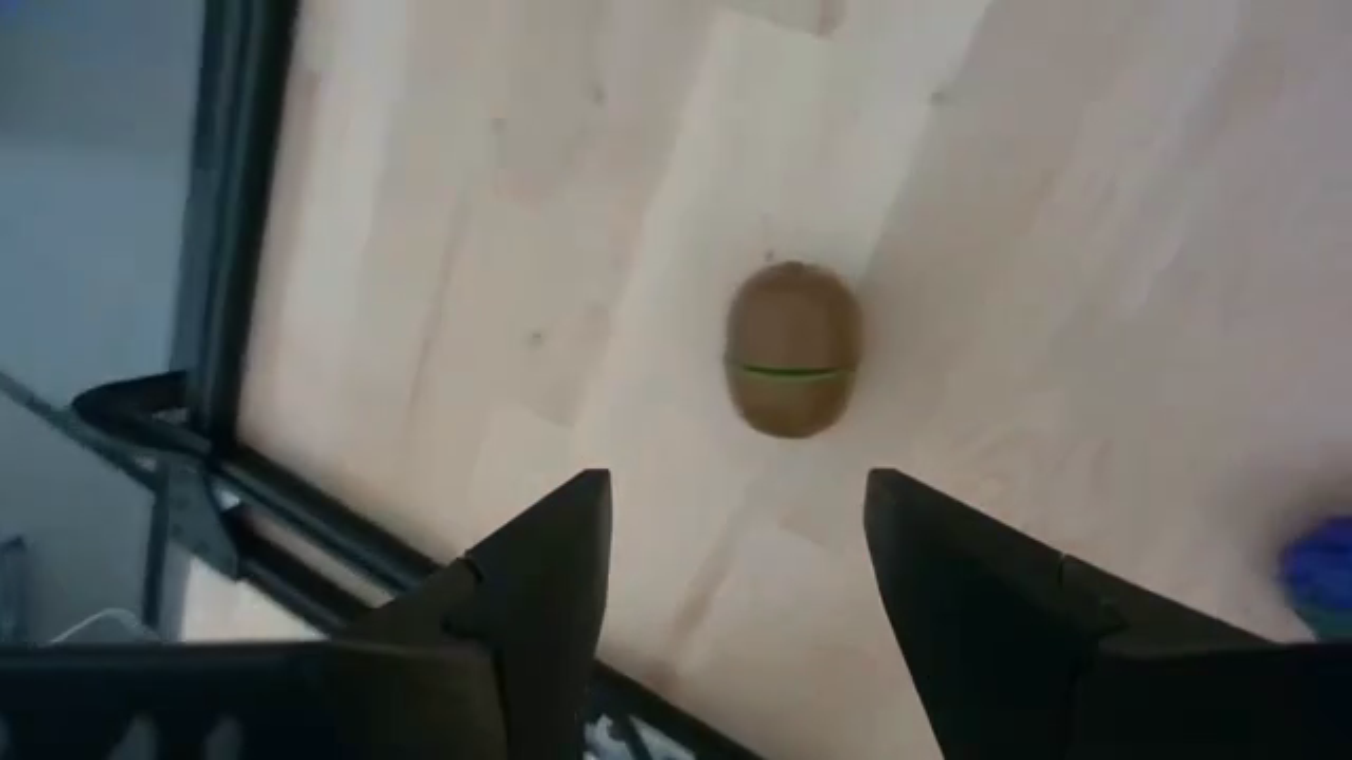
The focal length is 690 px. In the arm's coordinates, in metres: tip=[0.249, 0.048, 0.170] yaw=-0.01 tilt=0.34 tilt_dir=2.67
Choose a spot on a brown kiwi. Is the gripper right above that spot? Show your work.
Brown kiwi: pixel (797, 349)
Where the gripper would land: (834, 366)
Offset right in the picture ≈ -0.013 m
Offset up in the picture ≈ 0.006 m
Picture right, in the arm's axes = (cos(yaw), sin(yaw)) = (cos(-0.01), sin(-0.01)) = (1.000, -0.010)
Picture up, in the arm's axes = (-sin(yaw), cos(yaw)) = (0.010, 1.000)
Move = offset right * picture right + offset up * picture up = -0.013 * (1.000, -0.010) + 0.006 * (0.010, 1.000) = (-0.013, 0.006) m
Target = tip + move = (0.249, 0.048) + (-0.013, 0.006) = (0.236, 0.054) m
Distance to move = sqrt((-0.013)^2 + 0.006^2) = 0.014 m
Lined up (within 0.02 m)? 0.014 < 0.02, so yes
